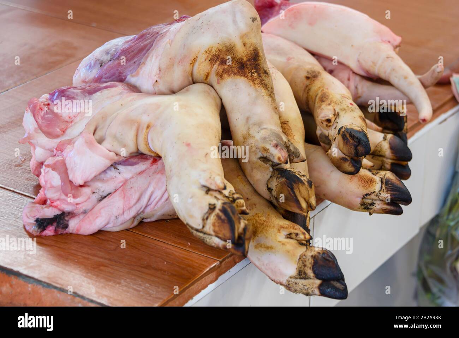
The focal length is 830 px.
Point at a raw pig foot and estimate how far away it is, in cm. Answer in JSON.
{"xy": [285, 246], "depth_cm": 82.8}
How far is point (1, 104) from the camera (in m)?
1.198
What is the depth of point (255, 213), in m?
0.866
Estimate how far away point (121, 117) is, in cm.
88.9
